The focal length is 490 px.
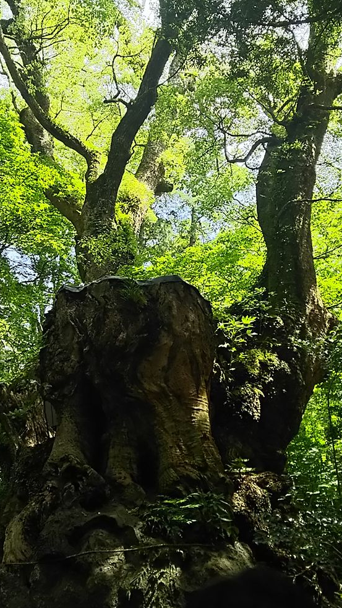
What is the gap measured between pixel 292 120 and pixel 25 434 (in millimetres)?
5635

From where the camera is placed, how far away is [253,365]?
16.3 feet

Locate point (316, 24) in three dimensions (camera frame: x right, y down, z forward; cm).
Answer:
(163, -312, 546)

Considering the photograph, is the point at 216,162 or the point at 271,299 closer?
the point at 271,299

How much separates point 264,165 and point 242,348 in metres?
3.43

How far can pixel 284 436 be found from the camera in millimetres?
4988

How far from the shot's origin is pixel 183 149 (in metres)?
11.8

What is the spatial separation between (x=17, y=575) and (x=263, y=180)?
5802 millimetres

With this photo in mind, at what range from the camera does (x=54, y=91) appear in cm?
1132

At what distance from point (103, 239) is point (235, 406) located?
302 cm

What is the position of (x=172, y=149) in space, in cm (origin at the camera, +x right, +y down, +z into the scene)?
(3, -368, 1170)

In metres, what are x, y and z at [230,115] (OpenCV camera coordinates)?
(0.94, -2.99, 7.79)

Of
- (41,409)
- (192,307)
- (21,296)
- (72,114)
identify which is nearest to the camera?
(192,307)

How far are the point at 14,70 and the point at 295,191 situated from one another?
5.57 meters

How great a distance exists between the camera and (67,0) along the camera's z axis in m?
9.40

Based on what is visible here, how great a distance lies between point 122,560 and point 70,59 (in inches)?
432

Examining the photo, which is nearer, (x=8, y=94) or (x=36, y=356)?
(x=36, y=356)

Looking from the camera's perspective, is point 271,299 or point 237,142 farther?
point 237,142

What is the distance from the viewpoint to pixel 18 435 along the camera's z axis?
5.16m

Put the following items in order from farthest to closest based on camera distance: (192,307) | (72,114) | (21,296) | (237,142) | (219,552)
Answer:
(72,114) > (21,296) > (237,142) > (192,307) > (219,552)

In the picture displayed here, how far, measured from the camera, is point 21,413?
16.9ft

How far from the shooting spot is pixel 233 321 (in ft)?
16.3

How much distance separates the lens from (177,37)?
20.0ft
